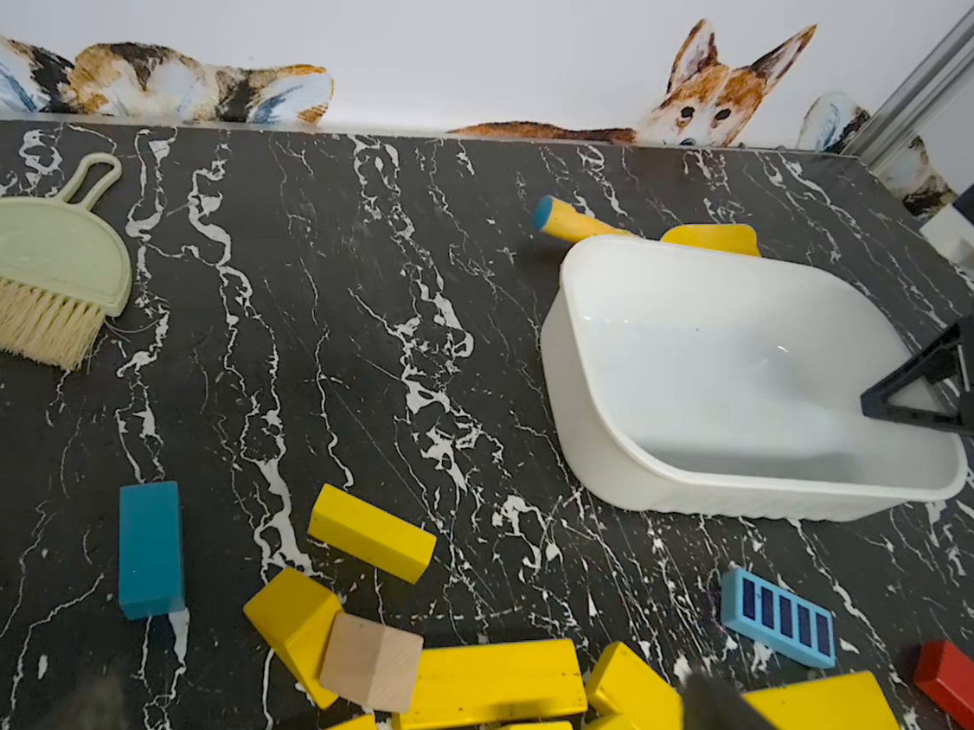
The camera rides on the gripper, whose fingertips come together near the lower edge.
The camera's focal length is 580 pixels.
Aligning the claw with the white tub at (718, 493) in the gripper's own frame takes 164 mm to the right and 99 mm down.
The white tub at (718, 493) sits 266 mm from the gripper's fingertips.
